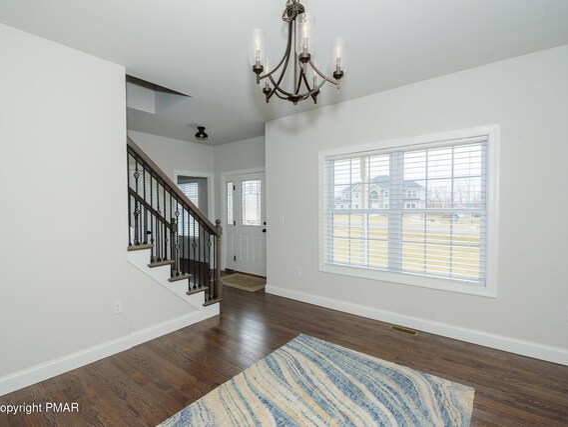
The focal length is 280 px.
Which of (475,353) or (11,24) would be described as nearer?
(11,24)

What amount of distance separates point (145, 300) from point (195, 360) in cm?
80

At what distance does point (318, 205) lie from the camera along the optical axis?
3731mm

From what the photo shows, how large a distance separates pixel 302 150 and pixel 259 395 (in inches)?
115

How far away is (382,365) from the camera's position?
2.36 m

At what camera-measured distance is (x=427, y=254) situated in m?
3.08

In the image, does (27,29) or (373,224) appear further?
(373,224)

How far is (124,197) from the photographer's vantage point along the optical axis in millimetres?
2528

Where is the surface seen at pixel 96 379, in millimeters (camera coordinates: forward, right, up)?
(2083, -1445, -1273)

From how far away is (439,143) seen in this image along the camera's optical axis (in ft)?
9.65

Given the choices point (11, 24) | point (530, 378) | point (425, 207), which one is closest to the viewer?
point (11, 24)

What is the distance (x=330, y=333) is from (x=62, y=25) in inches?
137

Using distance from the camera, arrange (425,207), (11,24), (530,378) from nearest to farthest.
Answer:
(11,24), (530,378), (425,207)

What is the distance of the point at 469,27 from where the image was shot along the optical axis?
6.93 ft

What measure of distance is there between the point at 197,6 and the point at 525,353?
150 inches

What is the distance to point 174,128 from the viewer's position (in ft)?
14.8

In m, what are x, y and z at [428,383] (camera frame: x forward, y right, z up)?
(2.14, 1.07, -1.26)

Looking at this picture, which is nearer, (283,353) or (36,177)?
(36,177)

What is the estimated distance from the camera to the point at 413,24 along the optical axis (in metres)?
2.06

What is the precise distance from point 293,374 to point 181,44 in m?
2.75

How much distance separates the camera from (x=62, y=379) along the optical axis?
2071 millimetres

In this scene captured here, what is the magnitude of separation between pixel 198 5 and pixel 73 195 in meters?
1.73

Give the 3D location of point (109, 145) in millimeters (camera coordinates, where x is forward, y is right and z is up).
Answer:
(2426, -1564, 606)
